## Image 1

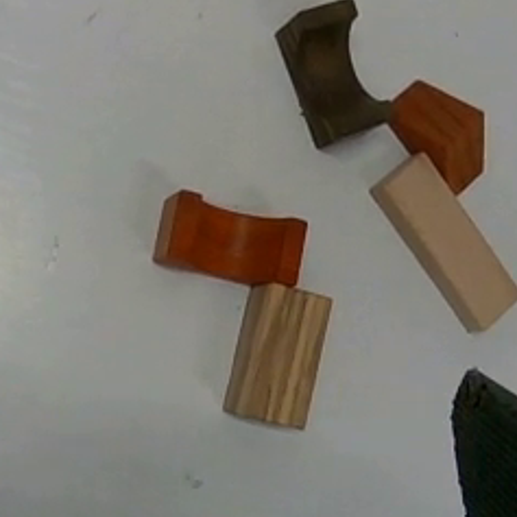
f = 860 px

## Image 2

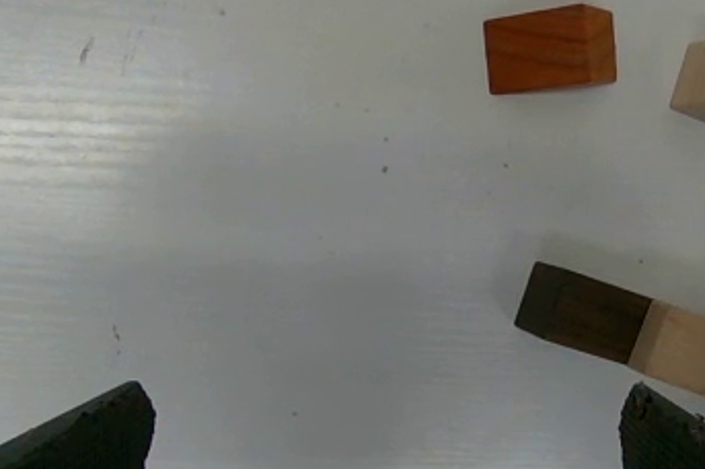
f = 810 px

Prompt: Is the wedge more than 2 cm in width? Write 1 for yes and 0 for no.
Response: 1

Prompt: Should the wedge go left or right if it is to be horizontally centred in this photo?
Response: Left.

